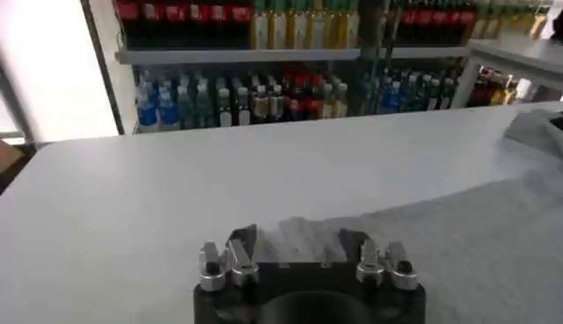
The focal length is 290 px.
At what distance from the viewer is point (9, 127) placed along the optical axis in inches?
61.51

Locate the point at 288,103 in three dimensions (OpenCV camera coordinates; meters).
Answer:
(0.024, -0.259, 1.210)

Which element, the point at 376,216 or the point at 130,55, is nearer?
the point at 376,216

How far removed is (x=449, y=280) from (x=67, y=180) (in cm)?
34.7

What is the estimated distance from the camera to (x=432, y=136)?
15.88 inches

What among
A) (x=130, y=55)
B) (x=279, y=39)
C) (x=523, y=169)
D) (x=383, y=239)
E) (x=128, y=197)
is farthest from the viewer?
(x=279, y=39)

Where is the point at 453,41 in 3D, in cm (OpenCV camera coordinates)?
(76.6, -55.4, 128.8)

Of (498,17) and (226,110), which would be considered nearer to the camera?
(226,110)

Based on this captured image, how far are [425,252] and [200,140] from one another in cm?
27.3

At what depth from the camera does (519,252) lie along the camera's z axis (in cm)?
23.5

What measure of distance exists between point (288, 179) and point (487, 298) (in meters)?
0.19

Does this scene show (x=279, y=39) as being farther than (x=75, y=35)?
No

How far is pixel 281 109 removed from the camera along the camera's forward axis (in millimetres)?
1207

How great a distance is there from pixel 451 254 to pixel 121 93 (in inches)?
53.05

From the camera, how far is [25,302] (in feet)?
0.60

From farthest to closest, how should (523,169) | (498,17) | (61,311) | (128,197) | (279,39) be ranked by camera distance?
(498,17), (279,39), (523,169), (128,197), (61,311)

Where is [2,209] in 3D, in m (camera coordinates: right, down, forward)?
(-0.240, 0.037, 0.248)

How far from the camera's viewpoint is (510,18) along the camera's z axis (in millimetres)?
1298

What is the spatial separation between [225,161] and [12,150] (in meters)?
1.72

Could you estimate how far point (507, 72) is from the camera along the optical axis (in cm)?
100.9

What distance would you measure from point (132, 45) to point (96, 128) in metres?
0.93

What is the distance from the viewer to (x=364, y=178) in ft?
1.03

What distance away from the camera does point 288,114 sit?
1244 millimetres
